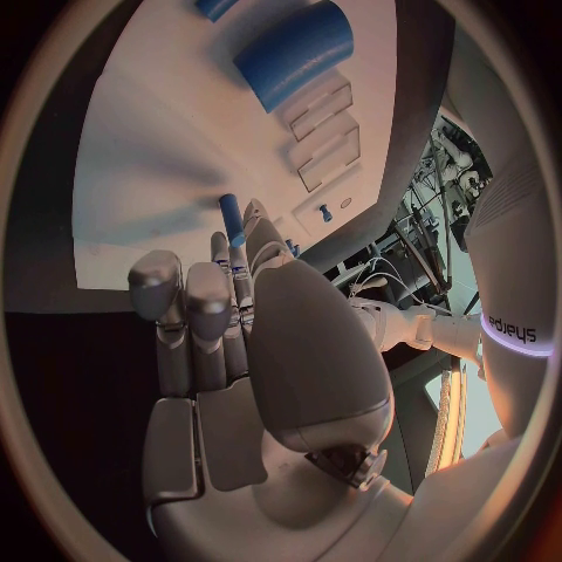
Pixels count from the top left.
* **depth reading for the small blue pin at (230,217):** 13 cm
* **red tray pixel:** Can't see any red tray
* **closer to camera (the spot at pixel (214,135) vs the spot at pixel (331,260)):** The spot at pixel (214,135)
